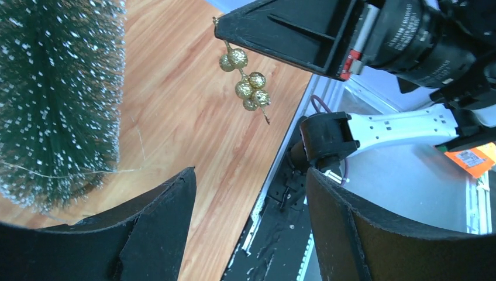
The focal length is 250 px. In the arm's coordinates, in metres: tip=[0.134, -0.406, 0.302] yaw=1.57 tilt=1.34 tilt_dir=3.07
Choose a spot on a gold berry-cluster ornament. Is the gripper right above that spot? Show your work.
Gold berry-cluster ornament: pixel (252, 93)
Spot straight below the gripper: (191, 227)
Error right in the image ≈ 0.005 m
Error up in the image ≈ 0.067 m
Image right, in the arm's axes = (cos(yaw), sin(yaw)) = (cos(1.57), sin(1.57)) = (0.001, 1.000)
Image up, in the arm's axes = (-sin(yaw), cos(yaw)) = (-1.000, 0.001)
Move = error right × image right + error up × image up = 0.005 × (0.001, 1.000) + 0.067 × (-1.000, 0.001) = (-0.067, 0.005) m
New position = tip + move = (0.134, -0.406) + (-0.067, 0.005) = (0.067, -0.401) m
Length of the move = √((-0.067)² + 0.005²) = 0.067 m
Lined up (within 0.02 m)? 0.067 ≥ 0.02, so no
